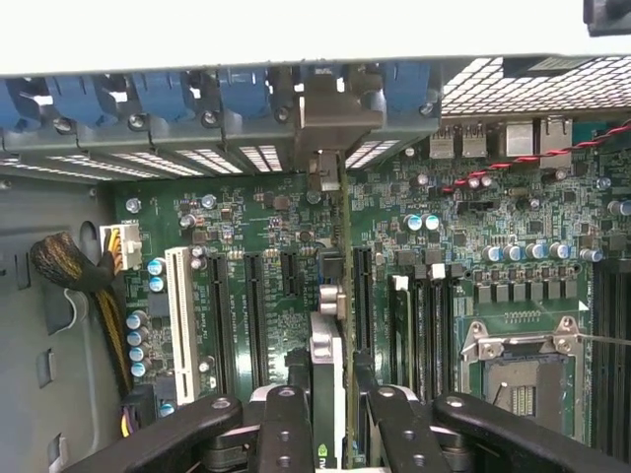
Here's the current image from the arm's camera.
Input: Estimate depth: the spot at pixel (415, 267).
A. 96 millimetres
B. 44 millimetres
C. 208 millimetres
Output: C
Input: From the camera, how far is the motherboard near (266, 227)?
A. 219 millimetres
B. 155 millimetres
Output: A
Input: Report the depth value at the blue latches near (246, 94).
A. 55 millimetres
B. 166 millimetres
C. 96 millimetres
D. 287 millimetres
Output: C
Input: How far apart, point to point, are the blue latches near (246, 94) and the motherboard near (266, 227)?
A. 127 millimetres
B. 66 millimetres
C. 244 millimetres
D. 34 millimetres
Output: A
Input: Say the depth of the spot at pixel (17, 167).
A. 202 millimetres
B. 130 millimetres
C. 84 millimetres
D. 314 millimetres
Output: B
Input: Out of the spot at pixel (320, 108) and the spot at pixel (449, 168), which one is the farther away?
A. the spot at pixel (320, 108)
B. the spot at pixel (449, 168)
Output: B
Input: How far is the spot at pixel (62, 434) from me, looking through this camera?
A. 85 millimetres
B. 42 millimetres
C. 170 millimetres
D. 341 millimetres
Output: C
